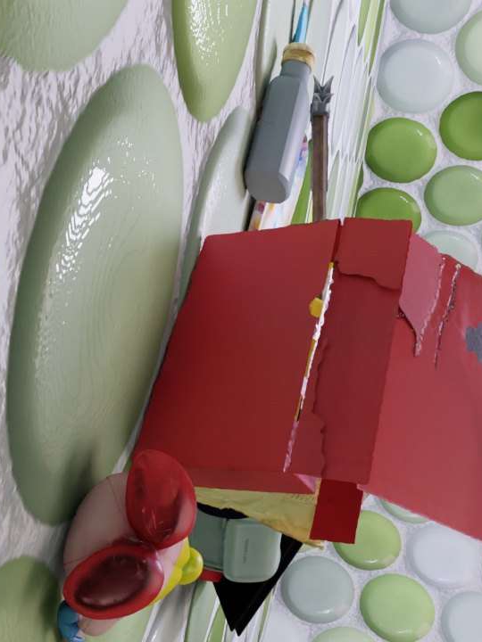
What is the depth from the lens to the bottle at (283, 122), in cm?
83.4
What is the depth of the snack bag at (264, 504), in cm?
75.0
